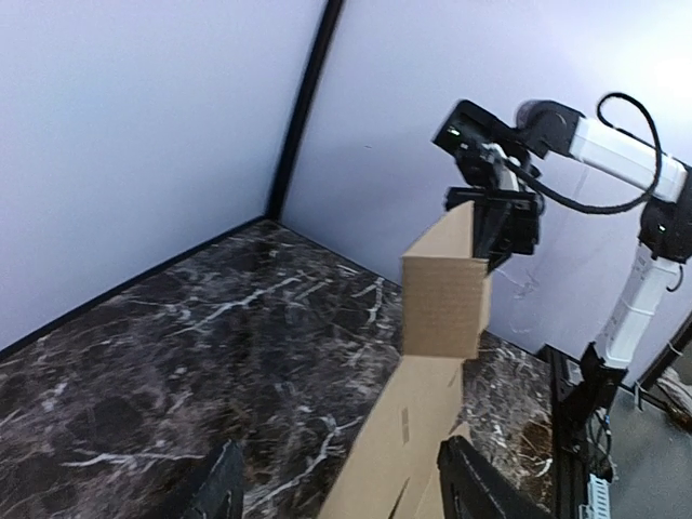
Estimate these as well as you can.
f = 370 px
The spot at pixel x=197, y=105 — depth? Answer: approximately 519 millimeters
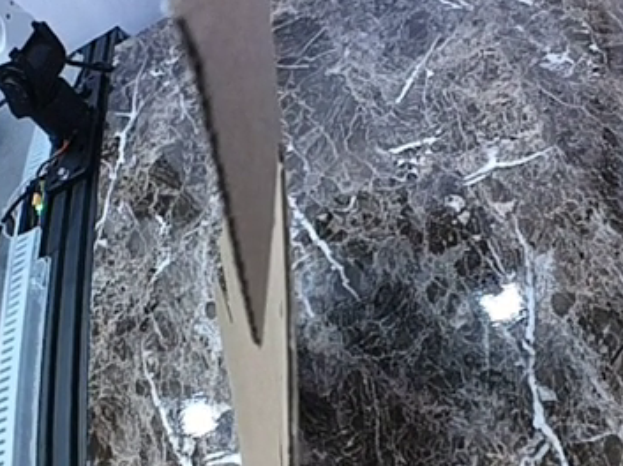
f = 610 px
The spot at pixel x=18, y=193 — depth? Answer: approximately 691 millimeters
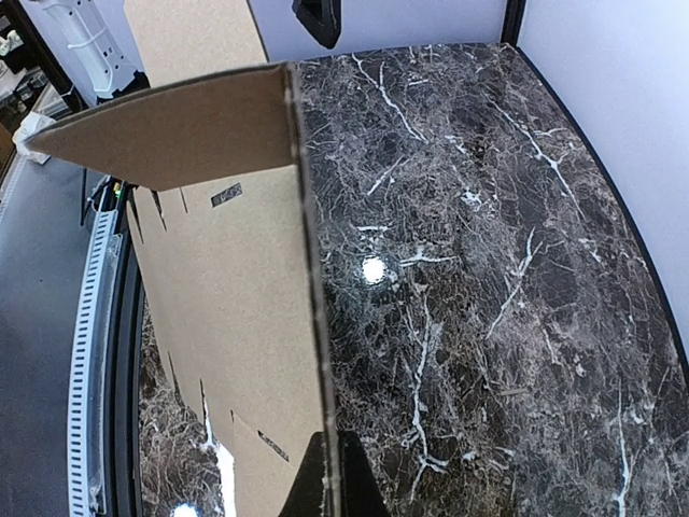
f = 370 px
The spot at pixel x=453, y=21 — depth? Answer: approximately 651 millimeters
